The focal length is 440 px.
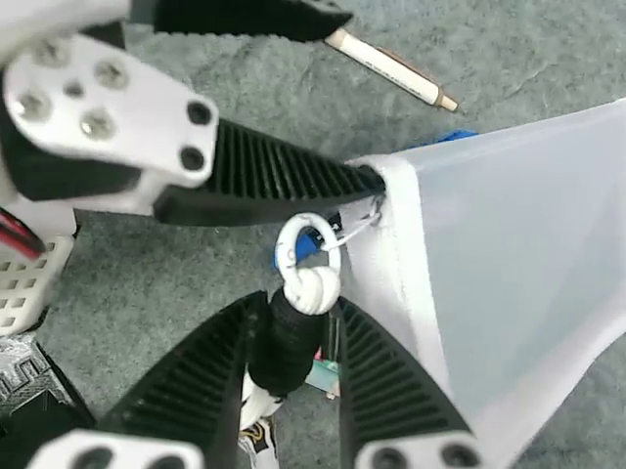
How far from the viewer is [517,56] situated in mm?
275

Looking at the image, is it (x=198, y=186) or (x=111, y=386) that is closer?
(x=198, y=186)

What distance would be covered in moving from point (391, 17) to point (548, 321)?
20.6 centimetres

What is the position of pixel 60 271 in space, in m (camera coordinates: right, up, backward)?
(-0.143, -0.020, -0.242)

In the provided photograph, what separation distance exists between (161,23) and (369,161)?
0.081 meters

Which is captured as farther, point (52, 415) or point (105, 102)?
point (52, 415)

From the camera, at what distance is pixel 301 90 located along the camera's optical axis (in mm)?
263

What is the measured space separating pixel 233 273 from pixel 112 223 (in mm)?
72

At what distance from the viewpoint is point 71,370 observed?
24.0 cm

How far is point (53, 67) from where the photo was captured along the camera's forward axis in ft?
0.282

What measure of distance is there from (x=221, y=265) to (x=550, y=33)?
9.78 inches

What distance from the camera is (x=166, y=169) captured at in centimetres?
9.9

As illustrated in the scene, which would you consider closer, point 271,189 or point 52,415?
point 271,189

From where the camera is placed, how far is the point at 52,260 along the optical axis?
23.6 cm

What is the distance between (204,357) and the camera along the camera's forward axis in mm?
101

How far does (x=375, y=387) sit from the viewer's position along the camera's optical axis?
0.095 meters

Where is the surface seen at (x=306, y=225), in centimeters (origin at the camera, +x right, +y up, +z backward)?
(-0.5, 0.3, -13.9)
